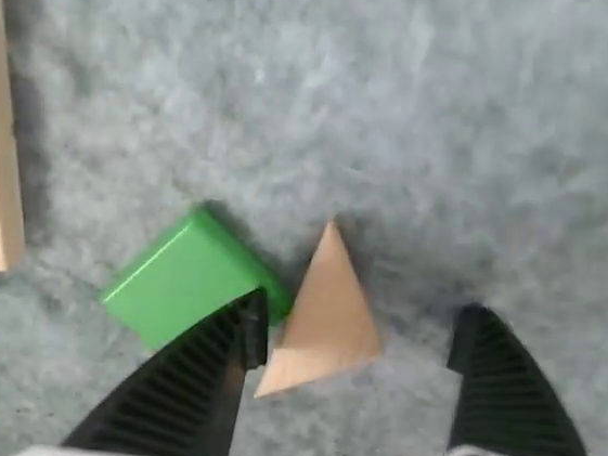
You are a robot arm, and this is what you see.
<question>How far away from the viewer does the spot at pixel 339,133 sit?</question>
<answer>10.4 cm.</answer>
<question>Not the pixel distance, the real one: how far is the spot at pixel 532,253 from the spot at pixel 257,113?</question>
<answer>6.9 cm.</answer>
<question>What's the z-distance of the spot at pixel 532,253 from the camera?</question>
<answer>11.3 cm.</answer>
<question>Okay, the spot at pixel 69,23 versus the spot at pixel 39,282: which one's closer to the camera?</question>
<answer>The spot at pixel 69,23.</answer>
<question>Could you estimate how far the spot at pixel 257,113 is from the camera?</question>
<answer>10.4 cm.</answer>
